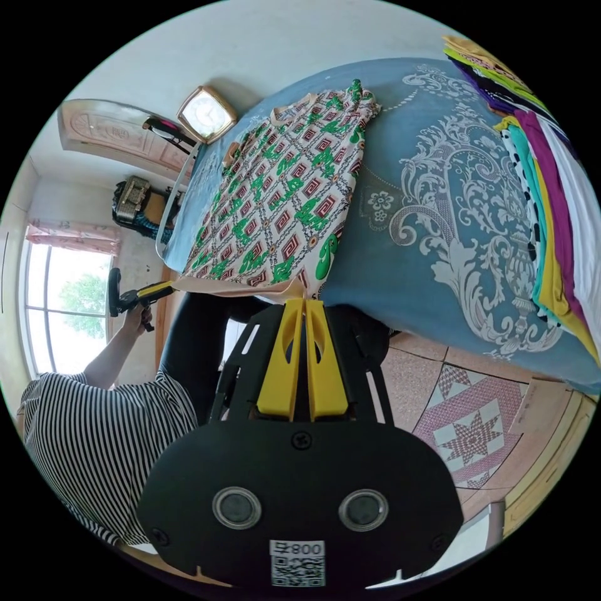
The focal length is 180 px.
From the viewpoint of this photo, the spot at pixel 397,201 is 277mm away.
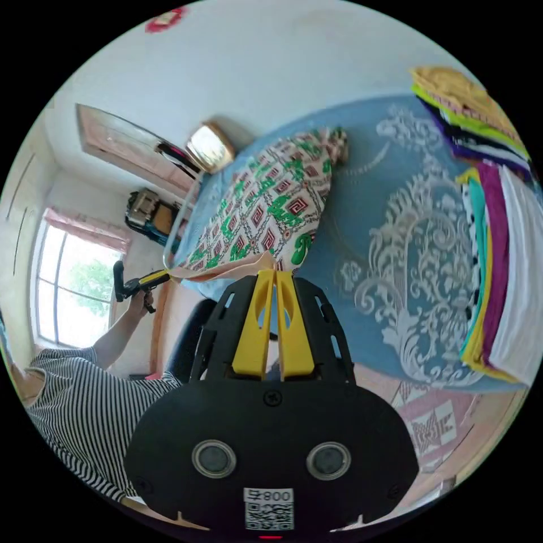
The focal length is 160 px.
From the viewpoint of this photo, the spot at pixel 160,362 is 3314mm away.
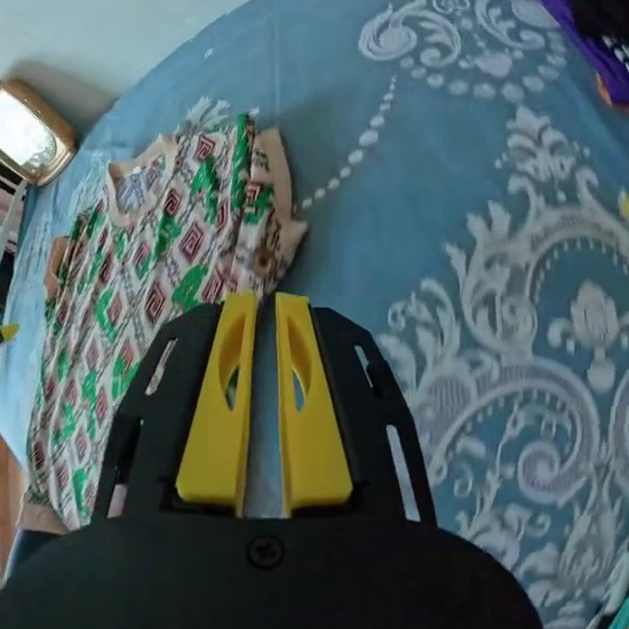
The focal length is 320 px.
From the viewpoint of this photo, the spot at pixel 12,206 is 1026mm away.
